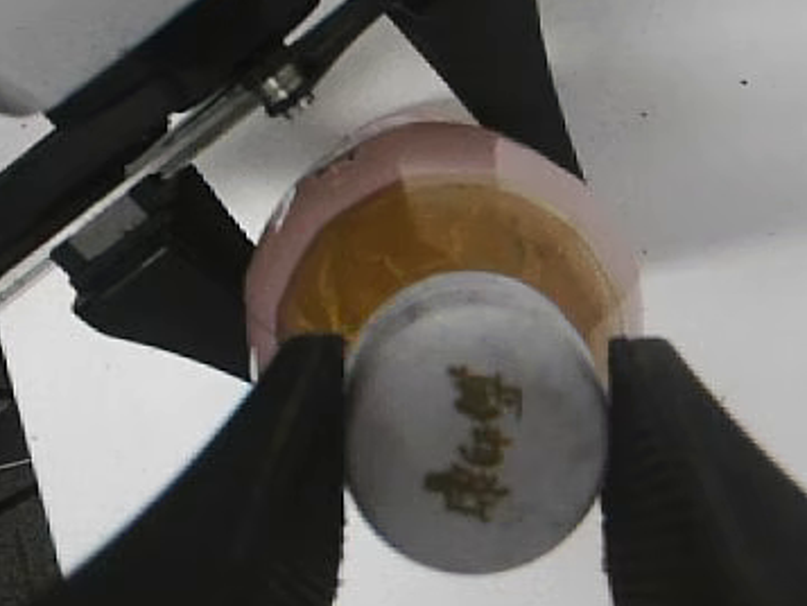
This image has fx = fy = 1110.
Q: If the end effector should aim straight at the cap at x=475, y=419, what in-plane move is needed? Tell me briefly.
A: 1 mm left and 9 mm up to line up with the cap at x=475, y=419.
